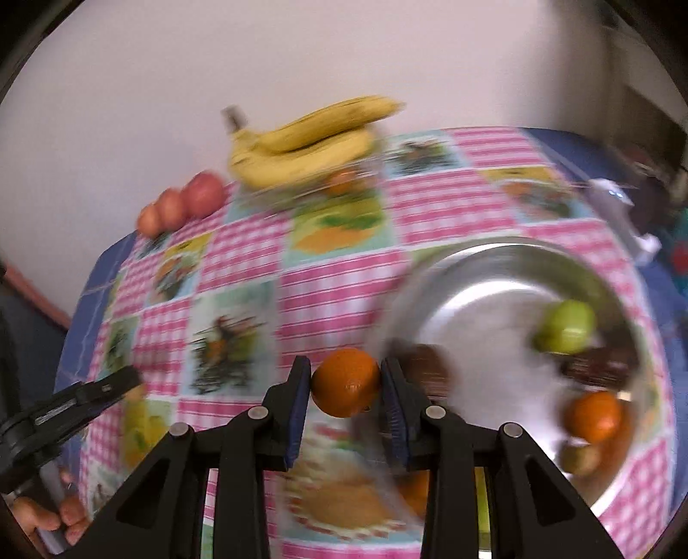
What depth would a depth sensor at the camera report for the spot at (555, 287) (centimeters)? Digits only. 16.9
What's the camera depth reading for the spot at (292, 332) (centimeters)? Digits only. 22.8
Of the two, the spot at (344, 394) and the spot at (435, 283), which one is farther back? spot at (435, 283)
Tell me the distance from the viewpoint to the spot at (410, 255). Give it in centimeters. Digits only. 22.8
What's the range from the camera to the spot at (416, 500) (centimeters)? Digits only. 12.0
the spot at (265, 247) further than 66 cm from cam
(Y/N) N
